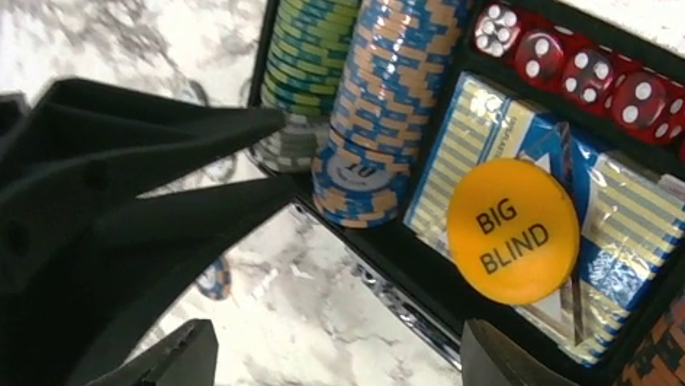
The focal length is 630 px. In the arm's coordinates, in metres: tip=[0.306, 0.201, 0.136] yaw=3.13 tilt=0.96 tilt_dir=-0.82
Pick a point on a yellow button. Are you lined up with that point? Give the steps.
Yellow button: pixel (511, 218)
Spot straight below the gripper: (524, 266)
Error right in the image ≈ -0.005 m
Error up in the image ≈ 0.015 m
Image right, in the arm's axes = (cos(yaw), sin(yaw)) = (cos(3.13), sin(3.13)) = (-1.000, 0.012)
Image up, in the arm's axes = (-sin(yaw), cos(yaw)) = (-0.012, -1.000)
Move = error right × image right + error up × image up = -0.005 × (-1.000, 0.012) + 0.015 × (-0.012, -1.000) = (0.005, -0.015) m
Target = tip + move = (0.306, 0.201) + (0.005, -0.015) = (0.311, 0.186) m
Distance to move = √(0.005² + (-0.015)²) = 0.016 m
Lined up (within 0.02 m)? 0.016 < 0.02, so yes
